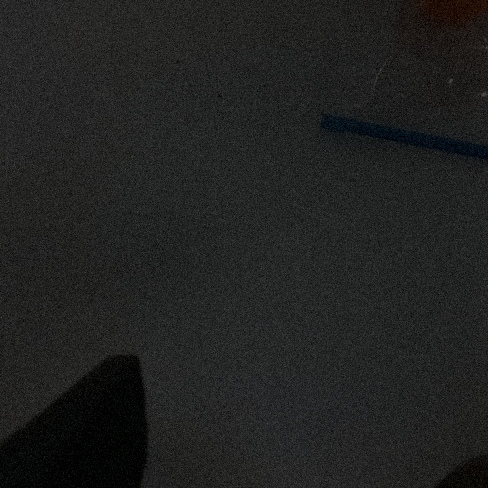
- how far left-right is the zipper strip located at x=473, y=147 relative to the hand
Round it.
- 13cm right to line up with the zipper strip located at x=473, y=147.
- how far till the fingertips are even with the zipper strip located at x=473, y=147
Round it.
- That'd be 31cm.
